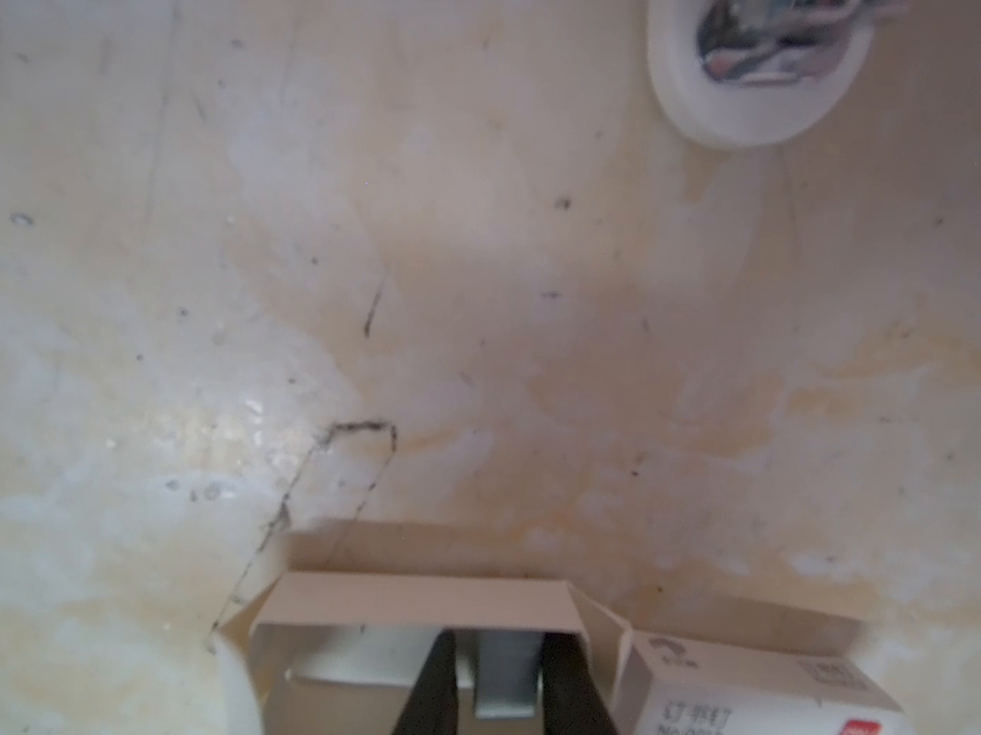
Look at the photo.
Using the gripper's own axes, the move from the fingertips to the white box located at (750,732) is 5 cm to the right, 1 cm down and 1 cm back.
